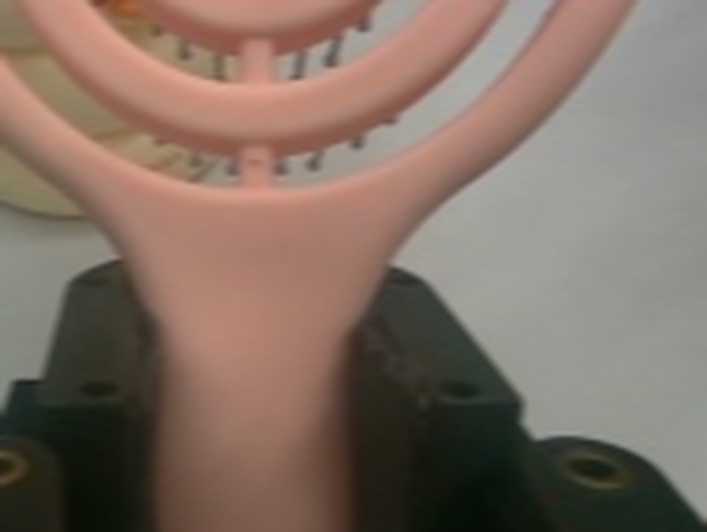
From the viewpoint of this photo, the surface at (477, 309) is 25.1 cm away.
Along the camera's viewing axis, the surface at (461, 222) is 27.0 cm out.
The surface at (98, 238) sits 26.1 cm from the camera.
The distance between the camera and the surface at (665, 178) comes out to 28.4 cm.
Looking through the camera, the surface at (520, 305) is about 25.2 cm away.
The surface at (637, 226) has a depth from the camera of 27.2 cm.
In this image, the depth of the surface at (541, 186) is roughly 28.1 cm.
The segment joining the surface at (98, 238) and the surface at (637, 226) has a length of 15.8 cm.
